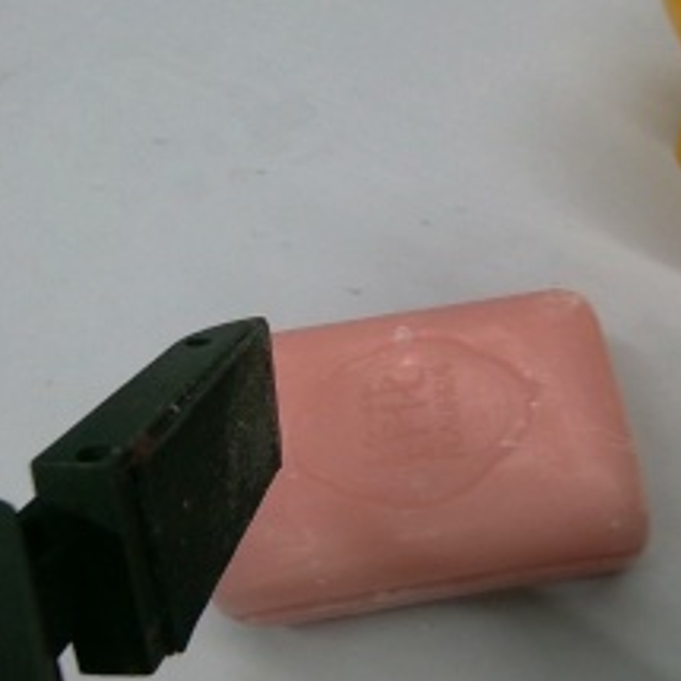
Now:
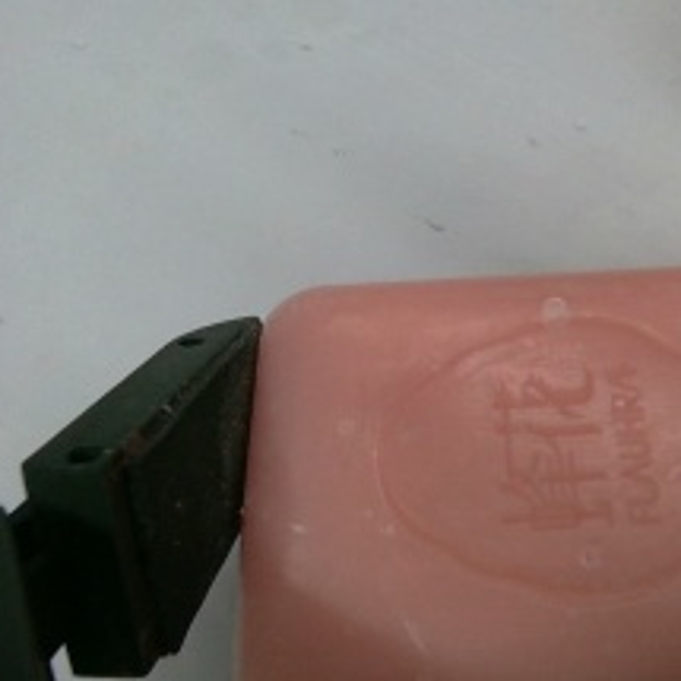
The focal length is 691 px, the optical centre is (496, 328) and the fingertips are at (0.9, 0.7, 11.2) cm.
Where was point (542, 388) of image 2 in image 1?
[391, 382]
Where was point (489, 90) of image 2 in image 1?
[393, 188]
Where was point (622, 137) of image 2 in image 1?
[491, 213]
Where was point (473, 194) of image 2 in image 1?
[381, 265]
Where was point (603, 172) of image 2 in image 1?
[476, 239]
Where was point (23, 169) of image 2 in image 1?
[62, 277]
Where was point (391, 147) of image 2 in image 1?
[322, 237]
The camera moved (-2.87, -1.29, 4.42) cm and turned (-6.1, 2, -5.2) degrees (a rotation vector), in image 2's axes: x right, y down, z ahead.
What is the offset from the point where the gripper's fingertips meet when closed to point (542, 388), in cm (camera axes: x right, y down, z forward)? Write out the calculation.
Same point in image 1: (391, 382)
Lens distortion: small
Without the rotation = (391, 382) rotated by (6.1, -2, 5.2) degrees = (365, 298)
Disparity in x = 365 - 542 = -177 px
Pixels from centre = 365 - 496 = -131 px
Depth = (focal length · move right - pixels from centre · move ahead) / disparity = (691 · (-2.87) - (-131) · 4.42) / (-177) = (-1983.17 - (-579.02)) / (-177) = -1404.15 / (-177) = 7.9 cm
Right of the camera = (x - centre x) · depth / focal length = (542 - 496) · 7.9 / 691 = 0.5 cm
Down from the camera = (y - centre y) · depth / focal length = (388 - 328) · 7.9 / 691 = 0.7 cm
Offset = (right, down, depth) - fingertips = (0.5, 0.7, 7.9) - (0.9, 0.7, 11.2) = (-0.4, 0.0, -3.3) cm
Between the fingers? maybe
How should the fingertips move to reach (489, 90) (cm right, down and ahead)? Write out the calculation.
Same point in image 1: (393, 188)
Lens distortion: small
Without the rotation = (393, 188) rotated by (6.1, -2, 5.2) degrees = (382, 98)
Disparity in x = 382 - 489 = -107 px
Pixels from centre = 382 - 496 = -114 px
Depth = (focal length · move right - pixels from centre · move ahead) / disparity = (691 · (-2.87) - (-114) · 4.42) / (-107) = (-1983.17 - (-503.88)) / (-107) = -1479.29 / (-107) = 13.8 cm
Right of the camera = (x - centre x) · depth / focal length = (489 - 496) · 13.8 / 691 = -0.1 cm
Down from the camera = (y - centre y) · depth / focal length = (90 - 328) · 13.8 / 691 = -4.8 cm
Offset = (right, down, depth) - fingertips = (-0.1, -4.8, 13.8) - (0.9, 0.7, 11.2) = (-1.0, -5.5, 2.6) cm
Between the fingers? no
